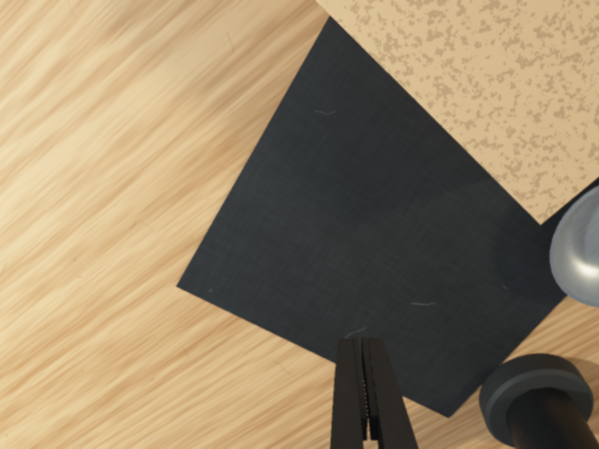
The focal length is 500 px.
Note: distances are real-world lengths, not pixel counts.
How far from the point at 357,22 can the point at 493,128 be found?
0.09m

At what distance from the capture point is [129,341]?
1.380ft

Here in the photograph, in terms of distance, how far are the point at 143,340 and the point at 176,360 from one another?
3.2 cm

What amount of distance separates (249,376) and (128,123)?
226mm

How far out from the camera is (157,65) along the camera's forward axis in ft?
1.07

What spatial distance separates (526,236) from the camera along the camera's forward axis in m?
0.36

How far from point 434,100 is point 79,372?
368 millimetres

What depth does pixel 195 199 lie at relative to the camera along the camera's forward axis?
0.36 m

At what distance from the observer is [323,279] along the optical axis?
38.3 cm

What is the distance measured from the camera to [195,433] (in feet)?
1.51

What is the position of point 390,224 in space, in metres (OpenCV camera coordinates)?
(0.066, 0.000, 0.361)

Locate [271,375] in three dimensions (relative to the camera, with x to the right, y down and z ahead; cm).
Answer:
(-2.3, 12.8, 42.9)

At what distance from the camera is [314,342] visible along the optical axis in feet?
1.34

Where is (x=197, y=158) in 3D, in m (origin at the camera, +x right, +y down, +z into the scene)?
(-0.069, -0.045, 0.350)

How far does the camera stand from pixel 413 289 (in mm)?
383

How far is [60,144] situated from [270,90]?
0.486 ft

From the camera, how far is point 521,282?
1.231ft
